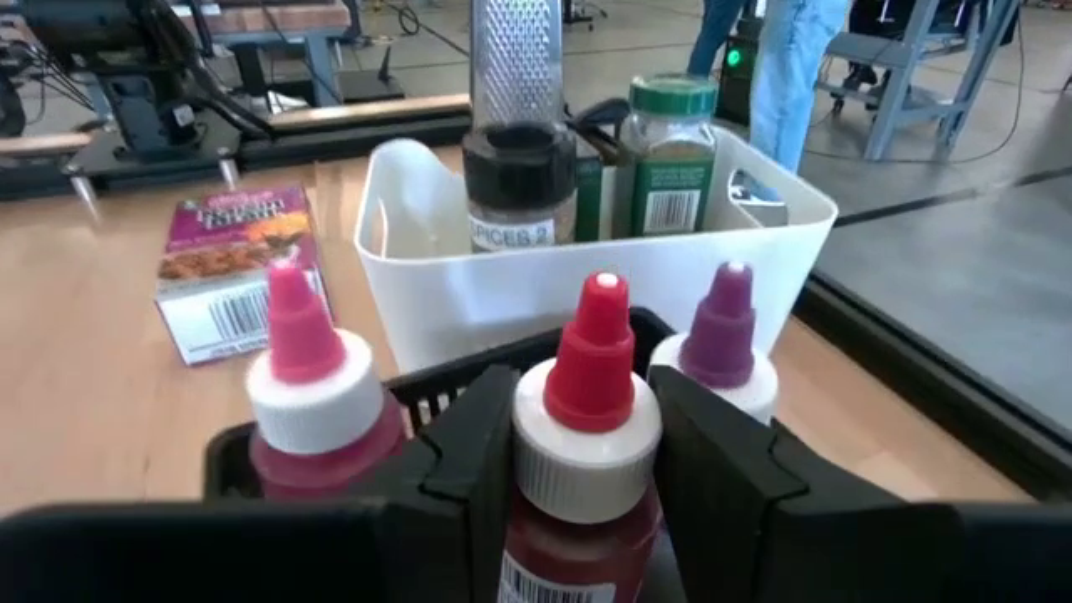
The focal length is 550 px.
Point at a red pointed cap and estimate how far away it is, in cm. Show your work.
Location: (590, 379)
Edge pixels: (587, 431), (592, 275)
Span in the image = sqrt((592 - 587)**2 + (431 - 275)**2) = 156 px
True span ~ 2.5 cm
Distance = focal length * true span / span in the image = 550 * 2.5 / 156 = 8.8 cm
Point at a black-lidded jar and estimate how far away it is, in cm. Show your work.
Location: (520, 156)
Edge pixels: (468, 189), (575, 181)
Span in the image = sqrt((575 - 468)**2 + (189 - 181)**2) = 107 px
True span ~ 4.1 cm
Distance = focal length * true span / span in the image = 550 * 4.1 / 107 = 21.1 cm
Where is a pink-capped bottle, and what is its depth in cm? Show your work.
Location: (329, 432)
Edge pixels: (246, 384), (375, 377)
Span in the image = sqrt((375 - 246)**2 + (384 - 377)**2) = 129 px
True span ~ 2.6 cm
Distance = focal length * true span / span in the image = 550 * 2.6 / 129 = 11.1 cm
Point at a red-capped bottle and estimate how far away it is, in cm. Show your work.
Location: (582, 526)
Edge pixels: (516, 435), (655, 445)
Span in the image = sqrt((655 - 516)**2 + (445 - 435)**2) = 139 px
True span ~ 2.2 cm
Distance = focal length * true span / span in the image = 550 * 2.2 / 139 = 8.7 cm
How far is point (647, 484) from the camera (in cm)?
9.4
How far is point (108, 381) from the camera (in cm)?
25.9
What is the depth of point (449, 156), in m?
0.51
